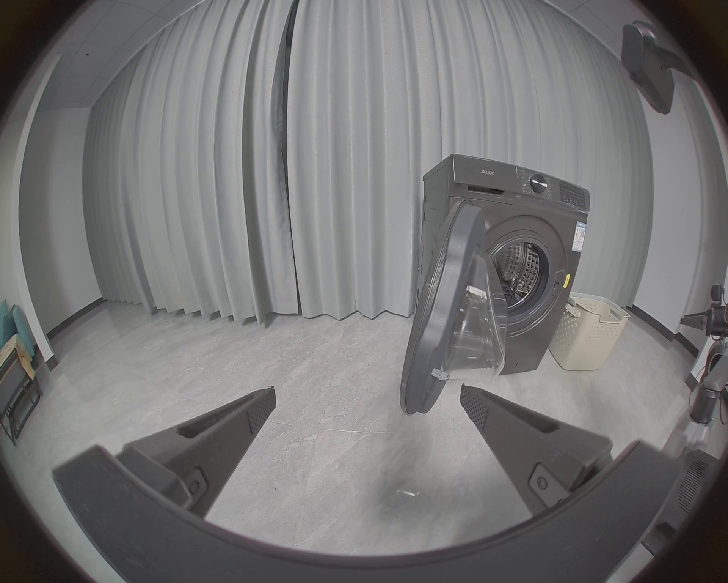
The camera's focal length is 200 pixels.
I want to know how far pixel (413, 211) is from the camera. The depth is 0.999 m.
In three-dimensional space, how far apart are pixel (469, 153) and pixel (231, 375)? Just about 1.696 m.
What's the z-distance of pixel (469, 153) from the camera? Its depth is about 0.866 m.
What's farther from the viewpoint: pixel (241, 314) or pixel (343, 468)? Pixel (241, 314) sits farther back.
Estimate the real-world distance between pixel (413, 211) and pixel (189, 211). About 1.320 m apart.
